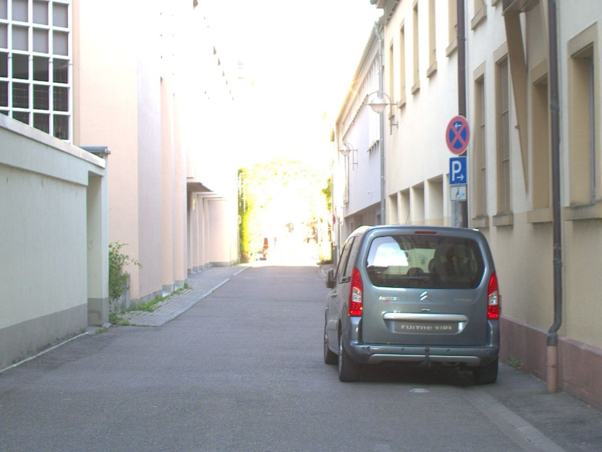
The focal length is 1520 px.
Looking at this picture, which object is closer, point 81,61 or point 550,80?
point 550,80

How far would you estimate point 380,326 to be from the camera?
16.6m

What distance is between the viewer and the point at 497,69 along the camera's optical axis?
21.5 meters

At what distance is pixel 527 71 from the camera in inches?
699

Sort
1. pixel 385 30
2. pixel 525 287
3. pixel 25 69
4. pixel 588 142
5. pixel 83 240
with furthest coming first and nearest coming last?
pixel 385 30 → pixel 25 69 → pixel 83 240 → pixel 525 287 → pixel 588 142

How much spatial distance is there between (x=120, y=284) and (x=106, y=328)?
3.58ft

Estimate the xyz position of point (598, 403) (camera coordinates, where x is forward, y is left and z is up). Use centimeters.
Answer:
(1420, -279, -165)

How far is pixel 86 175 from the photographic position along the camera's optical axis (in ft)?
76.4

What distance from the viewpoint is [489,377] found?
1709 cm

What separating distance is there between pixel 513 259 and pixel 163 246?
1621cm

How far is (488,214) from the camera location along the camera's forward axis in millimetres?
22918

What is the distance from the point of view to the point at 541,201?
58.1 ft

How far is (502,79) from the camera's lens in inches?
836

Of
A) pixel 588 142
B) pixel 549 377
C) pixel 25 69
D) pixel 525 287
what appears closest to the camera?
pixel 588 142

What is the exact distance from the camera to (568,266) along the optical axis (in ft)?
50.4

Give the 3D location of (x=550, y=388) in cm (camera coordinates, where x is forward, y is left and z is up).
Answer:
(1679, -276, -178)

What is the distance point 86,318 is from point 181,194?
19.3m

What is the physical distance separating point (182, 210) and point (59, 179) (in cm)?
2169

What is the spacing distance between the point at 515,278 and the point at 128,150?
1465cm

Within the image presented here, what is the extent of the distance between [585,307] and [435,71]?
16777mm

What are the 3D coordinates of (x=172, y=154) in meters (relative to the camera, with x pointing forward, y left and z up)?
(38.06, 3.22, 1.77)

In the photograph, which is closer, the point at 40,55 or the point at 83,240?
the point at 83,240

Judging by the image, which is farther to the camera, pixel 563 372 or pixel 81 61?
pixel 81 61
